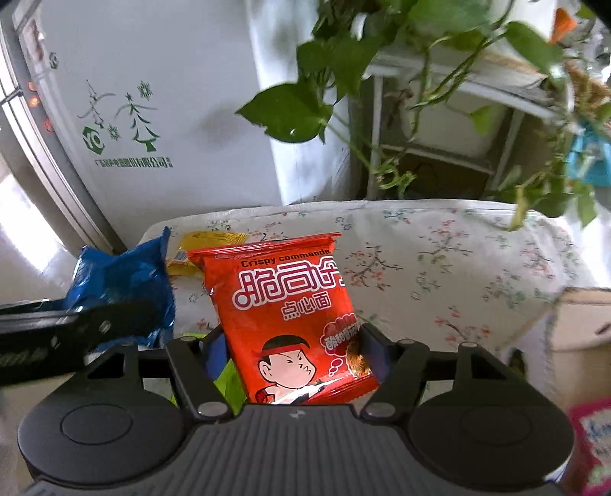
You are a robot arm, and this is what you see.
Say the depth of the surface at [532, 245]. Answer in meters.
It's 0.244 m away.
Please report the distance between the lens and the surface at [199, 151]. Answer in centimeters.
It's about 29.2 cm away.
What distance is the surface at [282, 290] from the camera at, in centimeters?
12.5 cm from the camera.
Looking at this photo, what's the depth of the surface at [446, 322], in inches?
Estimated at 8.1 in.
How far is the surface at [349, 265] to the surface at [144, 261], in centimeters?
Looks like 17.4 cm.
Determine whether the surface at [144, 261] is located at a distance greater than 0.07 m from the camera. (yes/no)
Yes.
